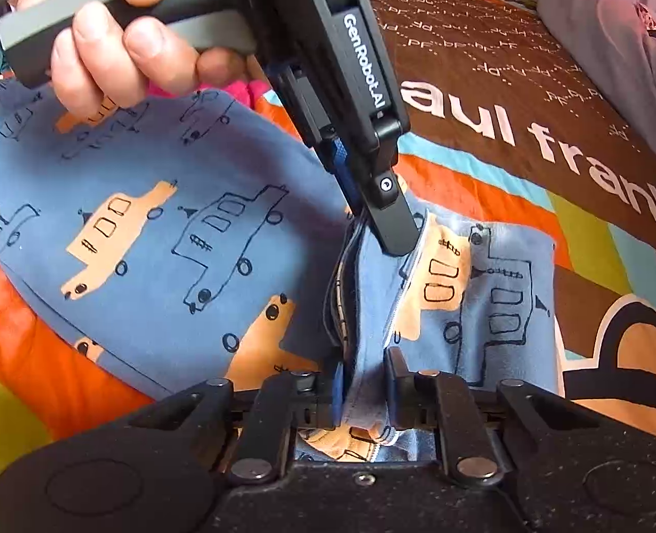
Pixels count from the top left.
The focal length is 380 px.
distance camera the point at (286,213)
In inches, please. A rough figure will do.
9 in.
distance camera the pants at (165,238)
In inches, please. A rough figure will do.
8 in.
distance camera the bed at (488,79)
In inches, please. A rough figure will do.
16 in.
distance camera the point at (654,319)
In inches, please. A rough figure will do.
8 in.
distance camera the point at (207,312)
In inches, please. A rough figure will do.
7 in.
